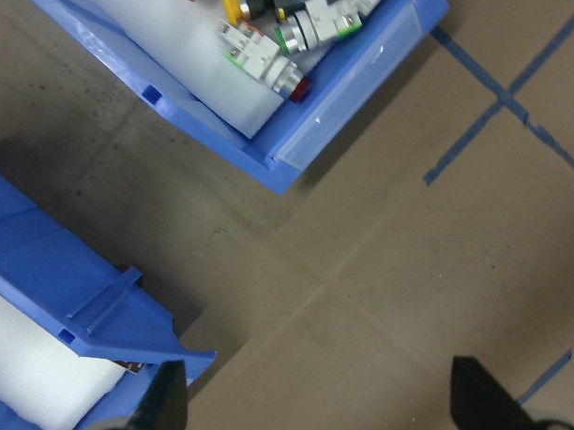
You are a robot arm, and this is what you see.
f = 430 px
When the point at (477,229) and the point at (354,24) are compared by camera distance, the farther is the point at (477,229).
When the point at (309,105) and the point at (286,273) are compared by camera distance, the farther is the point at (286,273).
When the point at (305,161) and the point at (403,249) are compared by camera distance, the farther is the point at (403,249).
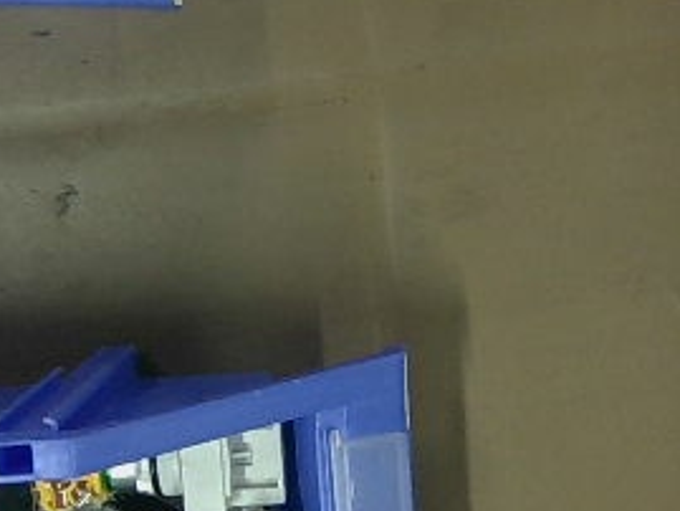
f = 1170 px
When the point at (552,193) and the point at (36,449) are compared by camera distance, the farther is the point at (552,193).
When the point at (160,418) and the point at (671,451) are compared by camera distance, the farther is the point at (671,451).
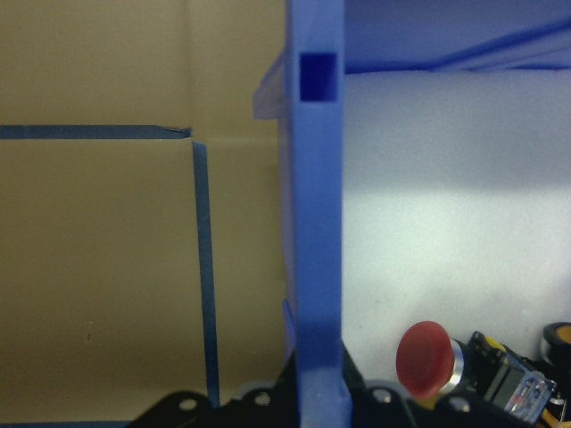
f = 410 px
When the point at (554,235) and the point at (217,84) are compared by camera distance, the farther is the point at (217,84).
When the point at (249,258) and the point at (349,210) are compared by camera distance, the farther is the point at (249,258).
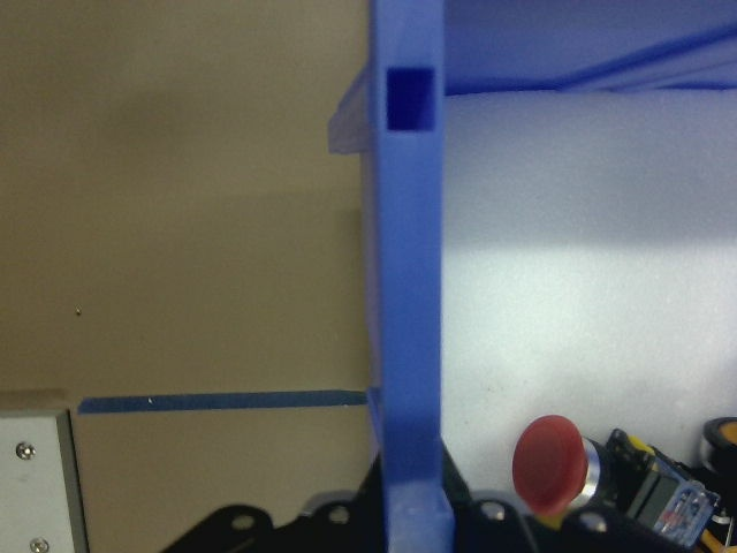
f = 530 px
When the point at (42,469) and the point at (529,251) are compared by camera distance, the farther is the point at (42,469).
When the point at (251,136) and the point at (688,363) are compared by camera distance, the farther is the point at (251,136).
